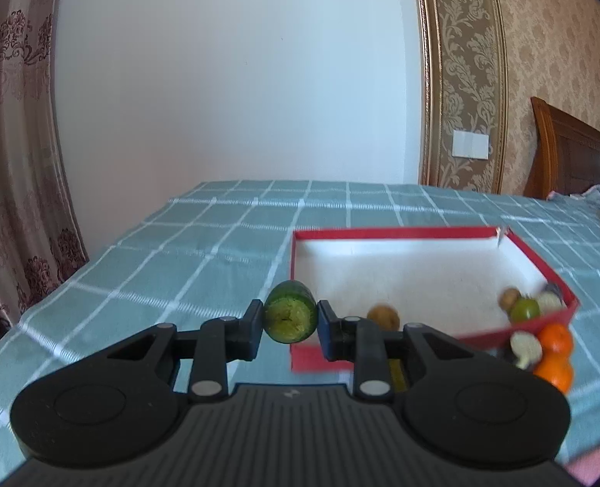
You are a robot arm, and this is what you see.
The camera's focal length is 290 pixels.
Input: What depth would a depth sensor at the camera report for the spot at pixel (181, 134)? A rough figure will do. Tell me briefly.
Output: Estimated at 0.77 m.
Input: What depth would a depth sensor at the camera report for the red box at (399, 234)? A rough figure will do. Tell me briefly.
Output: Estimated at 0.36 m.
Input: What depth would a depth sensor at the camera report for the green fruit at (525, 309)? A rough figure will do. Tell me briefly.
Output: Estimated at 0.21 m.
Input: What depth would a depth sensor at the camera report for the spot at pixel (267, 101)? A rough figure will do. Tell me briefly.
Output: Estimated at 0.77 m.
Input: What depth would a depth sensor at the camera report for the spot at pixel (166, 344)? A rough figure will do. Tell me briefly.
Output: Estimated at 0.08 m.
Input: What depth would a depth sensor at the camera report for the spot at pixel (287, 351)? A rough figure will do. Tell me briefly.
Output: Estimated at 0.23 m.
